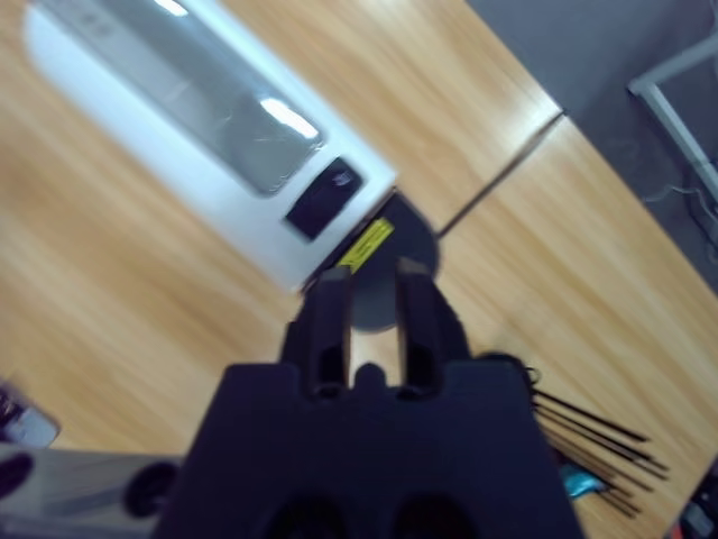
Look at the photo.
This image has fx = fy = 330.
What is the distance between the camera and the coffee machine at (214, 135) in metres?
0.167
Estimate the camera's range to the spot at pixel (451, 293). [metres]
0.426
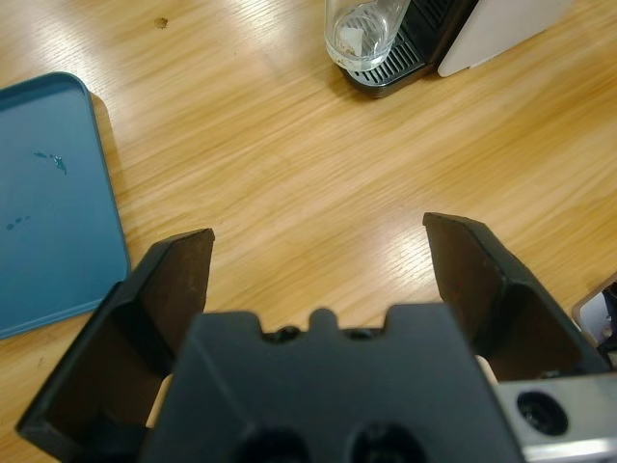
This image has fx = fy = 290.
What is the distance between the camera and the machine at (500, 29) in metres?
0.268
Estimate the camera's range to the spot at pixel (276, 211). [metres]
0.280
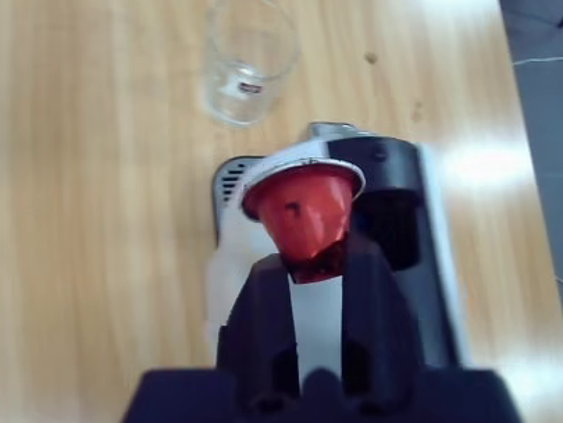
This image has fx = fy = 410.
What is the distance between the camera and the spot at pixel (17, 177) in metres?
0.342
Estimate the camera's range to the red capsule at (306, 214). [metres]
0.110
